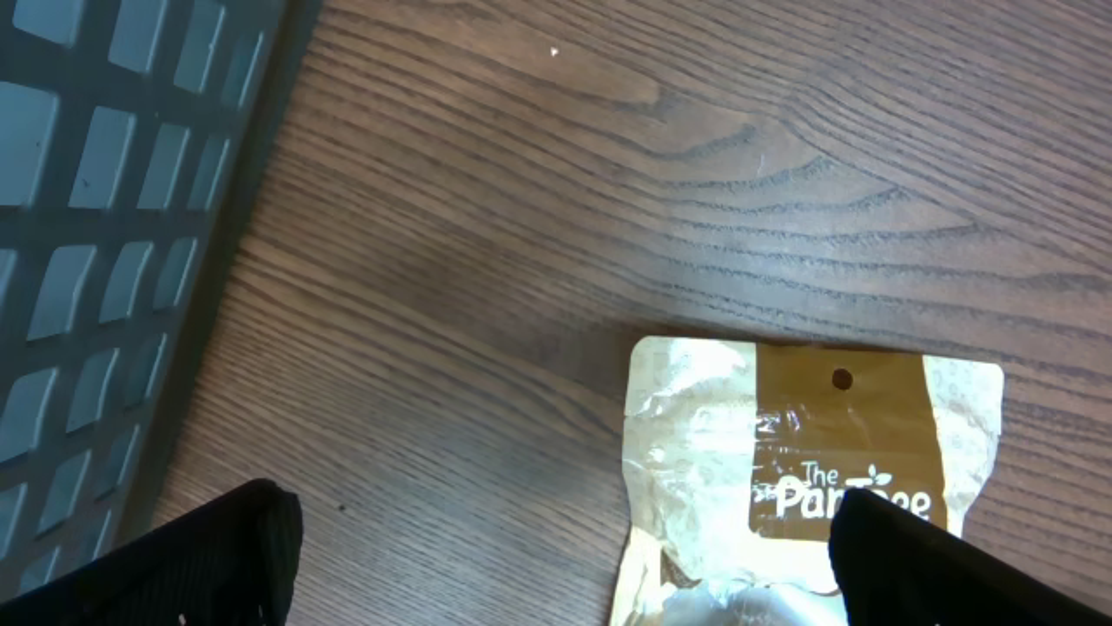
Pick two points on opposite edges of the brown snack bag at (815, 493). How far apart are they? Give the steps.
Real span ≈ 12.4 cm
Edge pixels: (625, 480), (970, 504)
Span in the image = √((970 − 625)² + (504 − 480)²) = 346 px
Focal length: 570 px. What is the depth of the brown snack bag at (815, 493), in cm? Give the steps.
Distance = focal length × real span / span in the image = 570 × 12.4 / 346 = 20.4 cm
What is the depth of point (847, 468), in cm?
19.1
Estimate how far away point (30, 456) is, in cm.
15.7
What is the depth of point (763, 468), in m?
0.190
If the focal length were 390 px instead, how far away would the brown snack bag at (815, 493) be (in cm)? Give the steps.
Distance = focal length × real span / span in the image = 390 × 12.4 / 346 = 14.0 cm
